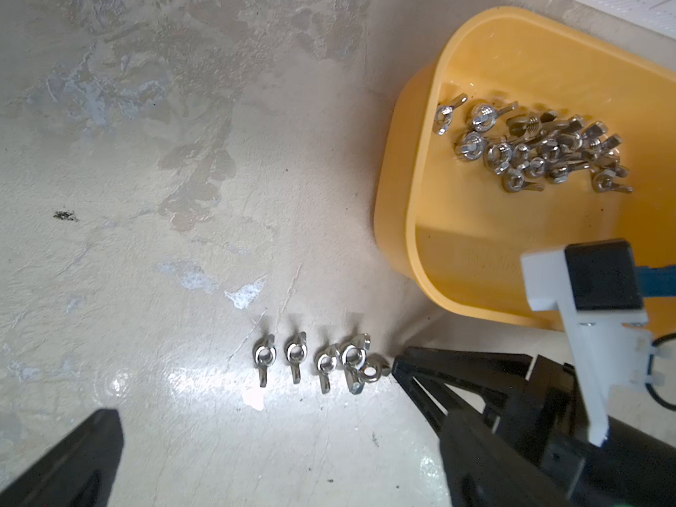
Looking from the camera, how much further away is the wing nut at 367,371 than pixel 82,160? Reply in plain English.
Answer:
8.4 centimetres behind.
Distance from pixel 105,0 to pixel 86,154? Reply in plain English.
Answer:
Close to 8.8 centimetres.
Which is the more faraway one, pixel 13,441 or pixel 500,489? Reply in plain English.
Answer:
Pixel 13,441 is further away.
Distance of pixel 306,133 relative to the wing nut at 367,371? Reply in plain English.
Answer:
The distance is about 17.2 centimetres.
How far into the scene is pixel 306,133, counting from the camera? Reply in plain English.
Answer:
Close to 23.3 centimetres.
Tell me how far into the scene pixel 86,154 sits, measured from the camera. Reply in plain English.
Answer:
Depth: 18.5 centimetres.
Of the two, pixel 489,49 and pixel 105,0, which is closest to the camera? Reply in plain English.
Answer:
That would be pixel 105,0.
